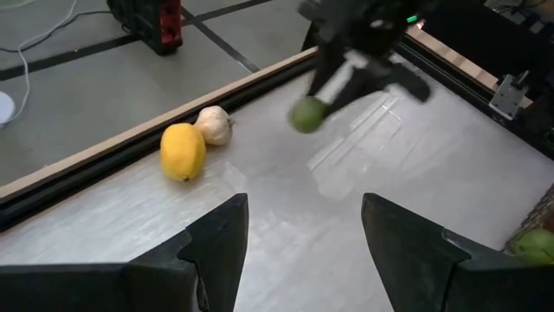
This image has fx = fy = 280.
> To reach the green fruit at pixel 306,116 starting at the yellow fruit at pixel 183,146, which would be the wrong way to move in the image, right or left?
left
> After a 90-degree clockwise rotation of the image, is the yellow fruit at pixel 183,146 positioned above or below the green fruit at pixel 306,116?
above
